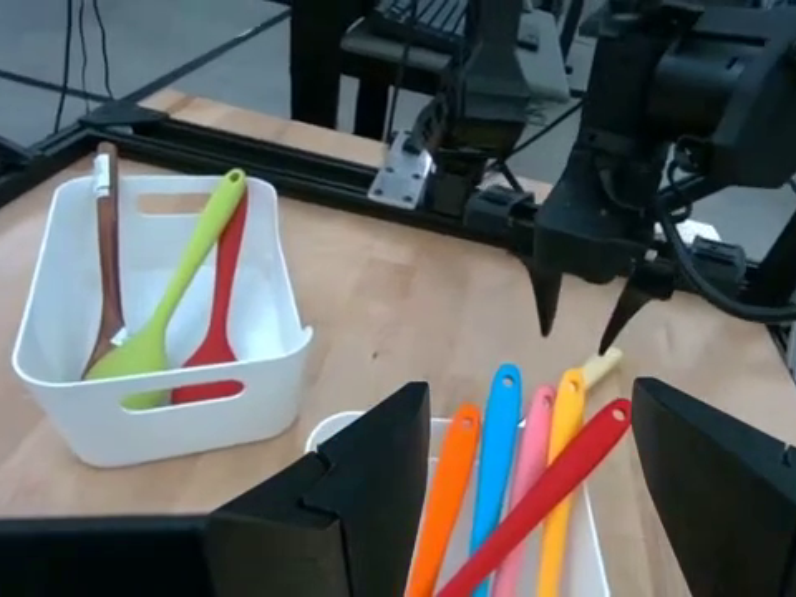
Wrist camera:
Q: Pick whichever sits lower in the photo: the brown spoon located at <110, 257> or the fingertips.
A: The fingertips.
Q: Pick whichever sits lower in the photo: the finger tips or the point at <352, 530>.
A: The point at <352, 530>.
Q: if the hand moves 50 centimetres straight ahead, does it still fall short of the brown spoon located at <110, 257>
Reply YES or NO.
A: NO.
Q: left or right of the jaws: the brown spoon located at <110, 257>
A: left
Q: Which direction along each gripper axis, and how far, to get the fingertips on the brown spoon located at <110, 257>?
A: 25.0 centimetres to the left, 3.5 centimetres down, 23.9 centimetres forward.
